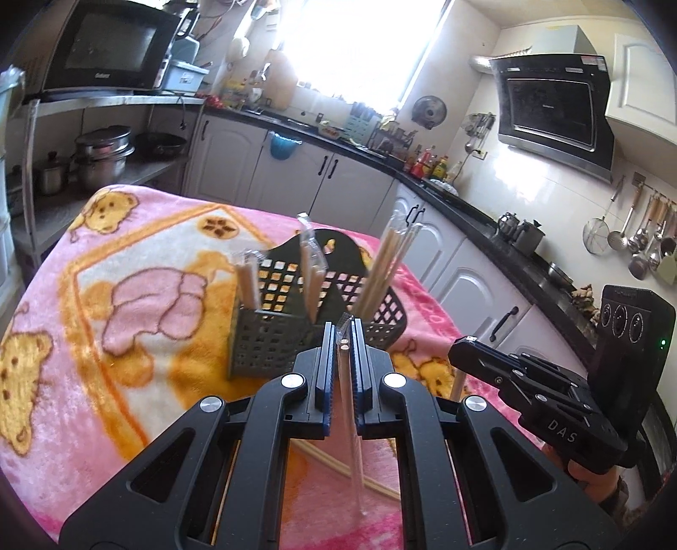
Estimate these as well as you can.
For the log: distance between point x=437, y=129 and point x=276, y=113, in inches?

Roughly 51.6 inches.

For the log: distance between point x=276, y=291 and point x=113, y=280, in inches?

Roughly 9.6 inches.

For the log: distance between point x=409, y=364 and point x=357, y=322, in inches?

Roughly 12.3 inches.

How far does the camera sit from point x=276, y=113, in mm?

Roughly 1666 millimetres.

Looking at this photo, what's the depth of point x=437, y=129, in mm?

Roughly 1844 millimetres.

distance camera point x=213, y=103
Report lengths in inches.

Roughly 44.3 inches.

